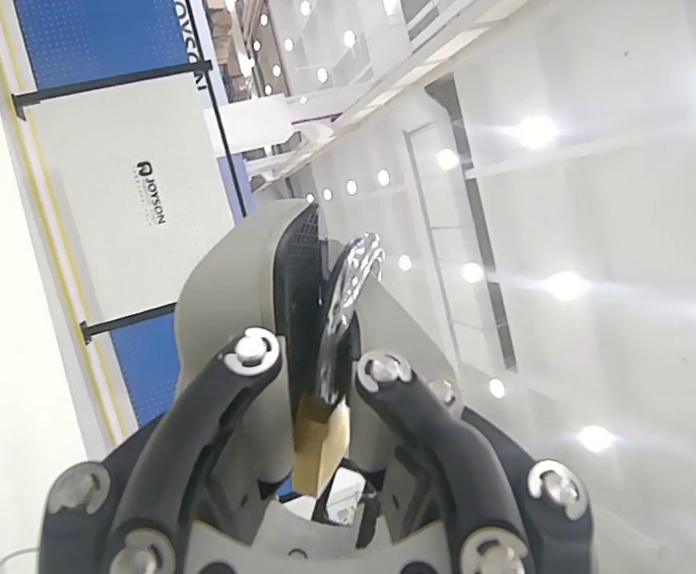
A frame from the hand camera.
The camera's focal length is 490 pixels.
<question>i need the depth for the surface at (x=693, y=56)
Answer in centimetres. Just the number.</question>
<answer>505</answer>
<question>Which sits further from the lens, the surface at (x=466, y=166) or the surface at (x=665, y=427)?</question>
<answer>surface at (x=466, y=166)</answer>
<question>Can you tell how much farther the camera is from the surface at (x=432, y=246) than from the surface at (x=685, y=321)? Answer in centimetres. Just the number.</question>
<answer>346</answer>
<question>When you look at this picture and think about how far things are from the camera, which would you say is nearer, the surface at (x=481, y=284) or the surface at (x=685, y=398)?</question>
<answer>surface at (x=685, y=398)</answer>
